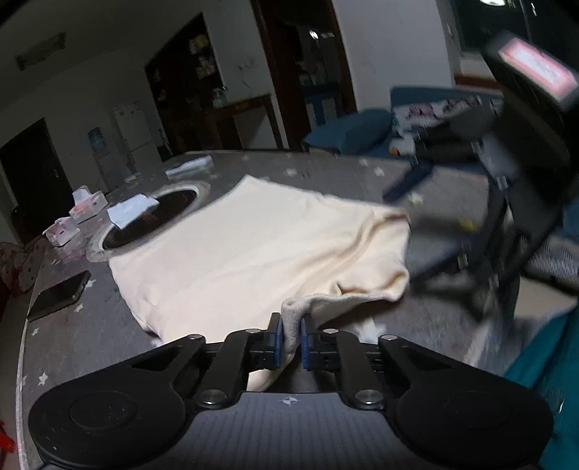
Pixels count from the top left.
- Please report the distance between the lens and the spot at pixel 65,203.
- 329.4 cm
- How far away does the white tissue @ 132,212 sit from the point where this was shot?
- 56.6 cm
- Estimate the camera's range to the spot at pixel 176,161.
- 95.8 cm
- At what distance from the camera does the cream garment @ 253,246 appear?
- 29.1 cm
- How far is the round black hob @ 152,221 from me, looking through this camera?
- 48.8 cm
- what is the distance from camera to the spot at pixel 79,159 minus the distance to the spot at pixel 514,242
- 318.5 cm
- Pick the nearer of the grey star-patterned table @ 72,344 and the spot at pixel 141,52.
- The grey star-patterned table @ 72,344
